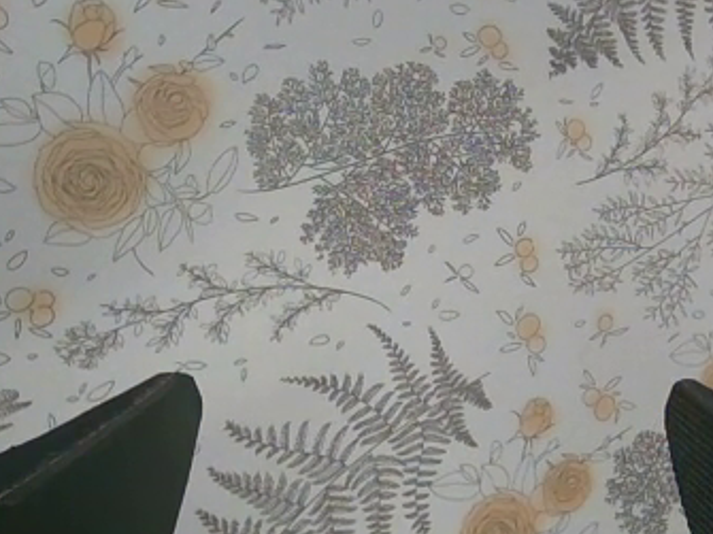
**From the camera's point of view, is the point at (537,71) more than 200mm away? Return JSON.**
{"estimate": true}

**Tell me whether the point at (605,256) is closer to the camera than the point at (150,305). Return JSON.**
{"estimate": false}

**Less than 200mm from the camera: is that where the point at (420,405) is? Return JSON.**
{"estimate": false}

**Range to the point at (643,64) in millimetres? Roughly is fine. Return JSON.**
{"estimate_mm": 396}

**Is the point at (479,498) in front of the point at (158,26), as seen from the camera? Return JSON.**
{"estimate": false}

**What's the as-the-crow-flies distance from the point at (479,498) to the point at (605,256) in millimetres? Roughly is fine. Return JSON.**
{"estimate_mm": 130}

